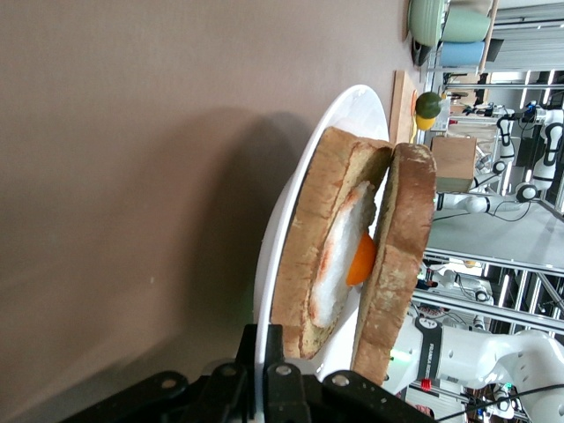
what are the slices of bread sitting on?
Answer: a white plate
Estimate depth: pixel (313, 211). Report lengths in cm.
Answer: 15.8 cm
Work out how far pixel (117, 300) is from the fried egg at (348, 256). Report lengths in cm.
Answer: 11.7 cm
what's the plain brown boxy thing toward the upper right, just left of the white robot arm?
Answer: a cardboard box
Relative to the camera, is pixel (226, 18) nearer than the fried egg at (348, 256)?
Answer: yes
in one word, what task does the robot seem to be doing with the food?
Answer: serving
Please tell me the depth of pixel (156, 389) as seen from the camera. Report lengths in cm.
Answer: 10.6 cm
